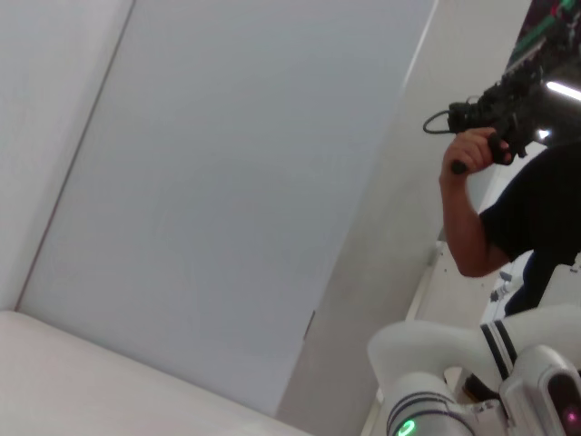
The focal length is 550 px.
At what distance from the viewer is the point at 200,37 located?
77.8cm

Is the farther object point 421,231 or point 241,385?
point 421,231

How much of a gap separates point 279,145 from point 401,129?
1.885ft

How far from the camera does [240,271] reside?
2.593 ft

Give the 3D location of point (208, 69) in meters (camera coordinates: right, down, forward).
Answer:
(-0.107, -0.212, 0.780)

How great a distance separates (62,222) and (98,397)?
274 millimetres

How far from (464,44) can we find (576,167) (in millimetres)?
591

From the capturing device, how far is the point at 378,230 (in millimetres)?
1285

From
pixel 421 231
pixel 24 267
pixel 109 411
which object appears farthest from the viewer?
pixel 421 231

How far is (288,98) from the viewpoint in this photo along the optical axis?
2.547ft

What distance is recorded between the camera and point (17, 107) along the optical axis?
2.103 ft

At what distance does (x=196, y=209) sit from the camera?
0.790 metres

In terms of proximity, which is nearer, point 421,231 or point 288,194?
point 288,194

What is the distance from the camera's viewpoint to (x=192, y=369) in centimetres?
80.1

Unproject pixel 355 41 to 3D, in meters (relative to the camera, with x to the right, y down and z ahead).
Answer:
(0.098, -0.248, 0.769)

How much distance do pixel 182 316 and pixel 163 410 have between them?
15.1cm

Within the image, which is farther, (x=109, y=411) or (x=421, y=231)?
(x=421, y=231)

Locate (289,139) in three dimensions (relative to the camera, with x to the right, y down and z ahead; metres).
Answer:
(0.007, -0.114, 0.779)

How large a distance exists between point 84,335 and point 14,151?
28.8 cm

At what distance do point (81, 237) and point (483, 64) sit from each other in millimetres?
959

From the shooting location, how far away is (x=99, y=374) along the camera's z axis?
708 millimetres

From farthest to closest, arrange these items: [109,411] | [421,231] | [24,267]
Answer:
[421,231] → [24,267] → [109,411]

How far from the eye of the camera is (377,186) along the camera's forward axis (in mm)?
1278
